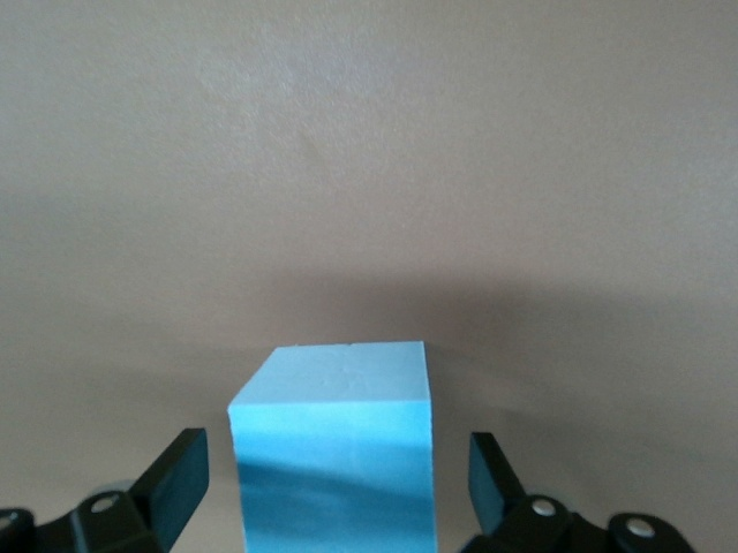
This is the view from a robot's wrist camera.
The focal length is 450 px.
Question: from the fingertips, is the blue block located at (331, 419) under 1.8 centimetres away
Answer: No.

